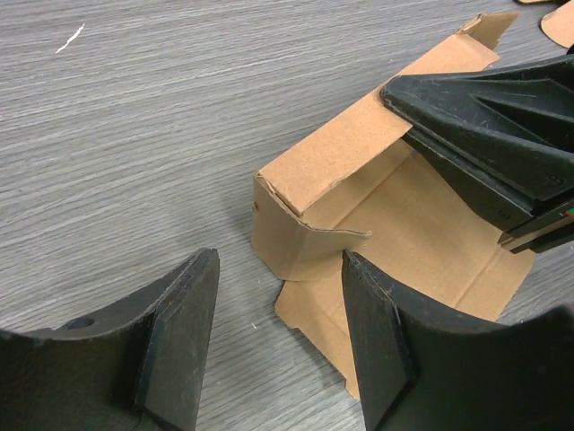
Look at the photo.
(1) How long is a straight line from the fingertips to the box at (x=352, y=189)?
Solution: 3.7 inches.
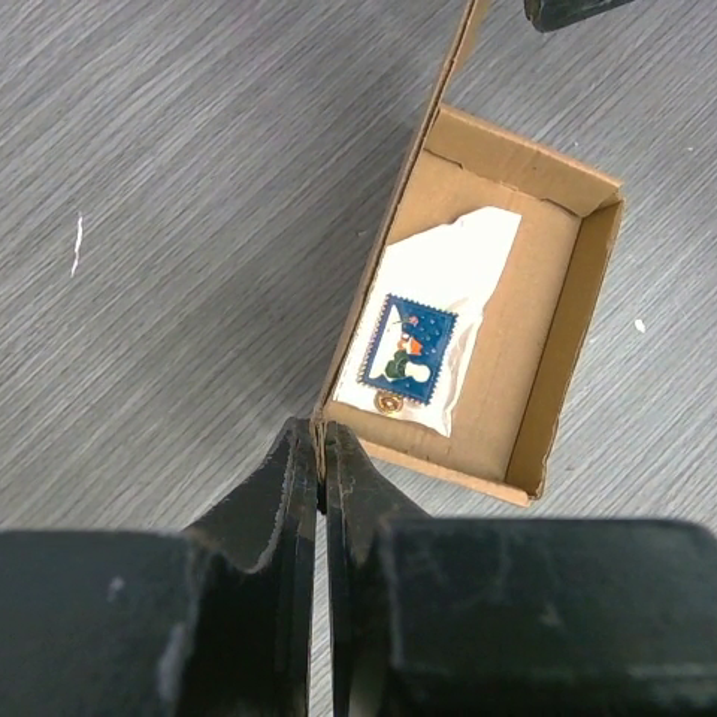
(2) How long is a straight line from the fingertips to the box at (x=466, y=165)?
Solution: 5.9 inches.
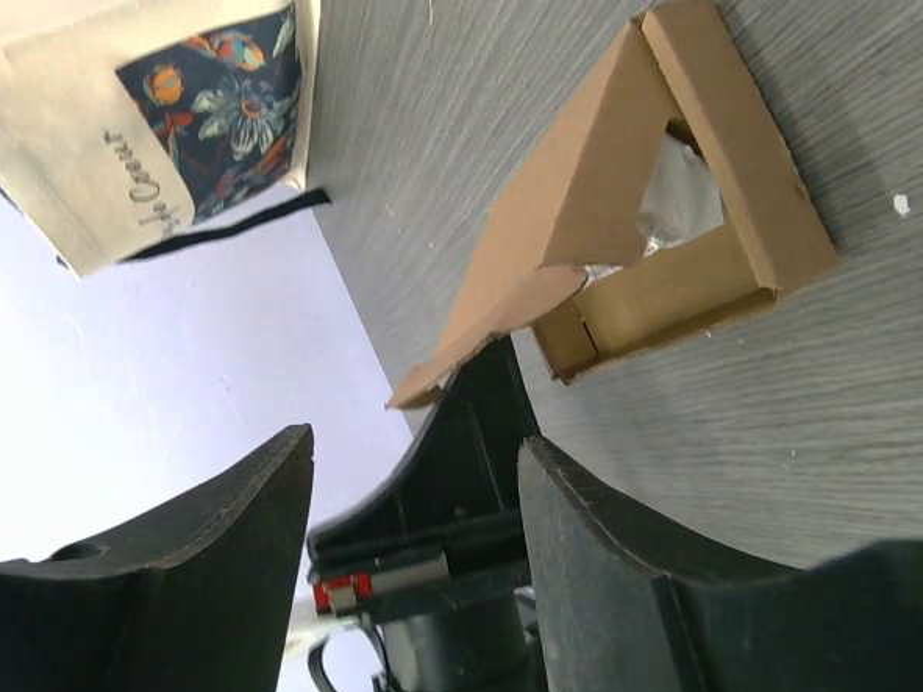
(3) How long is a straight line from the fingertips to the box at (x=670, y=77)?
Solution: 4.8 inches.
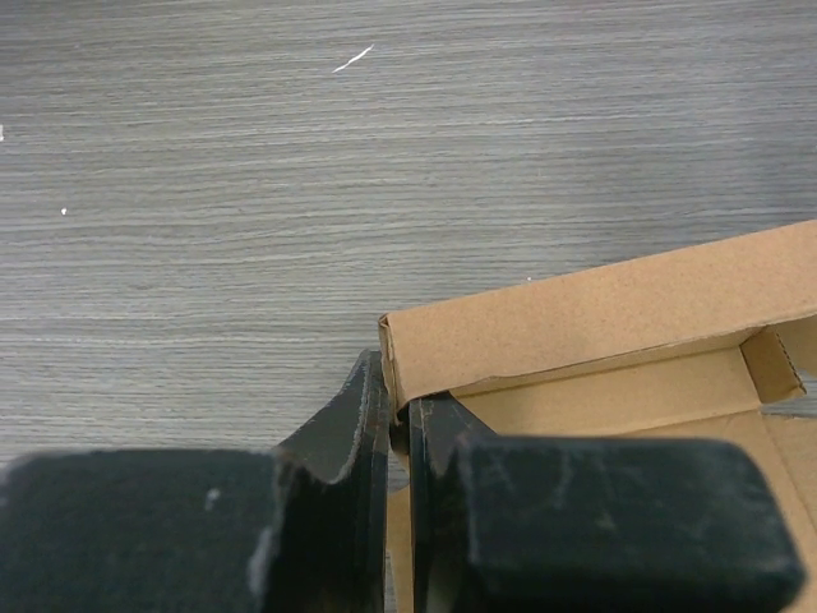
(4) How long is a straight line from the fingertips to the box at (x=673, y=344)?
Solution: 2.9 inches.
